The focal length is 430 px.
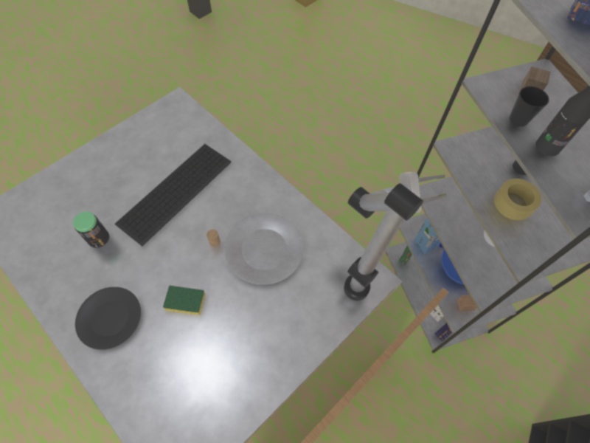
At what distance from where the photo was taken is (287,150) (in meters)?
2.392

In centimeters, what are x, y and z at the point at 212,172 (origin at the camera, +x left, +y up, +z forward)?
(29.5, 17.4, 154.6)

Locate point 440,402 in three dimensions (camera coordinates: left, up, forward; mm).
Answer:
(-594, -738, 1771)

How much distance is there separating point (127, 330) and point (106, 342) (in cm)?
6.3

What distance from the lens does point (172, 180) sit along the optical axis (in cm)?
152.6

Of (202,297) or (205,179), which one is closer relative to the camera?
(202,297)

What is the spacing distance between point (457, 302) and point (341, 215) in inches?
28.53

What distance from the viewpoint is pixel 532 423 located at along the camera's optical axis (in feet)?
5.707

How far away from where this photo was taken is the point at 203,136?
1.646 m

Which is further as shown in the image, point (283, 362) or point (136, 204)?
point (136, 204)

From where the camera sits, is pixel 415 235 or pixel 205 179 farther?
pixel 415 235

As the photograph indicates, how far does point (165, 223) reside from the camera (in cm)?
145.1

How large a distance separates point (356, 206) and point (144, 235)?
0.708 m

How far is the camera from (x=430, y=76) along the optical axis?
8.840 ft

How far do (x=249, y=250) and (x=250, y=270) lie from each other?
2.84 inches

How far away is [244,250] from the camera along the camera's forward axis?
1.412 meters

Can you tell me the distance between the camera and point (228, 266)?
1.372 meters
